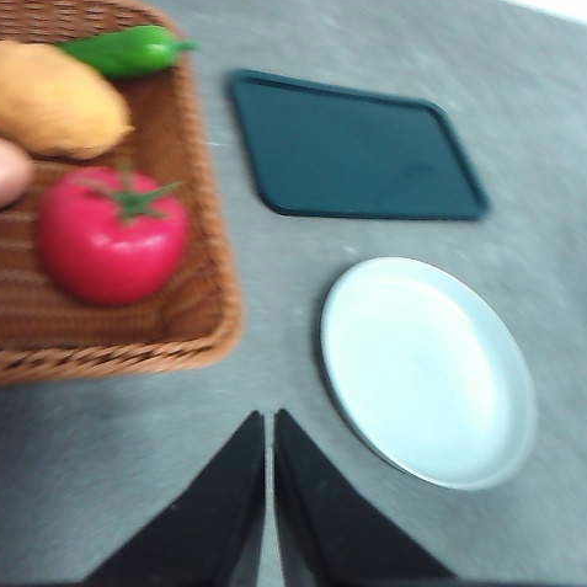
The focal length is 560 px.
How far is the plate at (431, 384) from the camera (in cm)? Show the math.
True size ≈ 19.1 cm
Edges: (336, 283), (519, 466)
Apparent size = √((519 − 336)² + (466 − 283)²) = 259 px
Distance = focal length × true size / apparent size = 560 × 19.1 / 259 = 41.3 cm
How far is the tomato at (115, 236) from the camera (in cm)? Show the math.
True size ≈ 8.1 cm
Edges: (37, 236), (186, 236)
Apparent size = 186 − 37 = 149 px
Distance = focal length × true size / apparent size = 560 × 8.1 / 149 = 30.4 cm
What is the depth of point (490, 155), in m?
0.651
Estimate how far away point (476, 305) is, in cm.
48.3
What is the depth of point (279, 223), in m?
0.460
